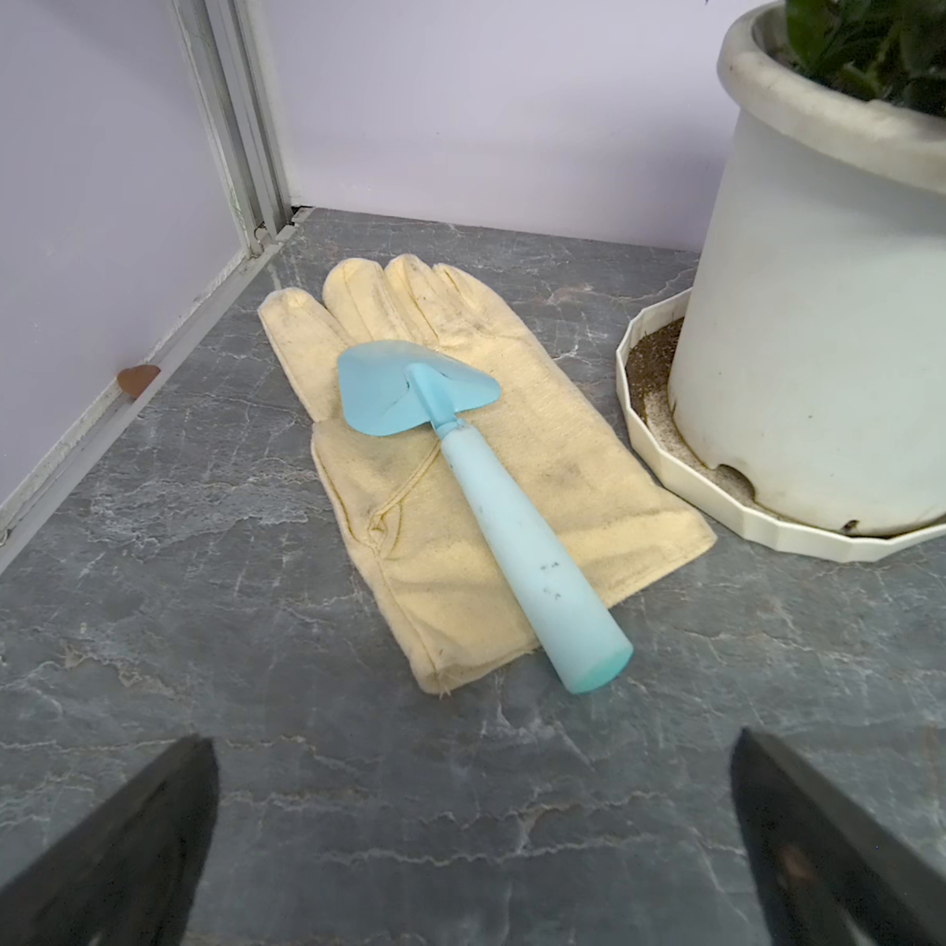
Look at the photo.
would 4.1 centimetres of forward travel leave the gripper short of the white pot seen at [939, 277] Yes.
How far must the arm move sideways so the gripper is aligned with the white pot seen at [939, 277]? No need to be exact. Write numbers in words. Thirteen centimetres right.
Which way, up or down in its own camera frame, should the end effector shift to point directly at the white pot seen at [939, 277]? Up.
